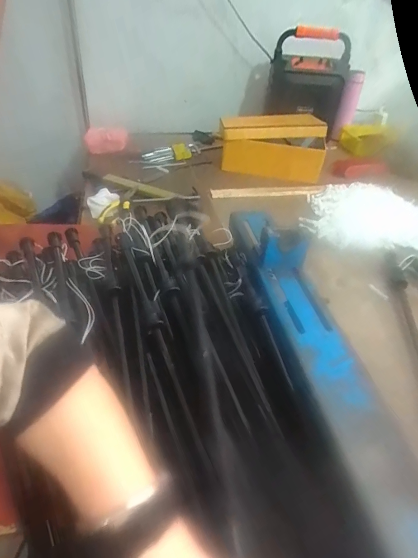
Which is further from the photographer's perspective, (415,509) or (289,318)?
(289,318)

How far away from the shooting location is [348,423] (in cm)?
37.5

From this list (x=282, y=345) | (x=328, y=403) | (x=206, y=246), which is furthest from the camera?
(x=206, y=246)

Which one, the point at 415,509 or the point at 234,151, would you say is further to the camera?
the point at 234,151

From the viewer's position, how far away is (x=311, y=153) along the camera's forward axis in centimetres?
102.3

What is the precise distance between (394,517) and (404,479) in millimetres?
33

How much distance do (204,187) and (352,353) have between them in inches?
29.75

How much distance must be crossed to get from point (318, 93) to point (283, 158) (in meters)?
0.307

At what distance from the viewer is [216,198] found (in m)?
0.899

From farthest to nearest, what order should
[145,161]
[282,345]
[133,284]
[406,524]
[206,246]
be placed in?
[145,161] → [206,246] → [133,284] → [282,345] → [406,524]

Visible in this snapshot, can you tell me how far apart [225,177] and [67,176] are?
0.594 metres

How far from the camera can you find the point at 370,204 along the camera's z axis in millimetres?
876

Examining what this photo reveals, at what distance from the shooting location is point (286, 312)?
1.589 feet

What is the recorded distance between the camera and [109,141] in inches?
39.56

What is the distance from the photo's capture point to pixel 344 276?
694 mm

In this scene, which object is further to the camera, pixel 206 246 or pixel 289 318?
pixel 206 246

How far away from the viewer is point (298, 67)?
107.5cm

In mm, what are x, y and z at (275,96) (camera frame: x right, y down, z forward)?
(218, -597, 1160)

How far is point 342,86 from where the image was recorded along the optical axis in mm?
1137

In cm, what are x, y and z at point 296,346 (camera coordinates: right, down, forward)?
(11.2, 8.5, 45.1)

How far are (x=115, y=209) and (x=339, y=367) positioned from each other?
59.6 cm

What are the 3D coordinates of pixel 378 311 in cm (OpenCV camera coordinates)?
(30.3, 5.9, 63.4)

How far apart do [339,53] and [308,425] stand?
3.623 feet
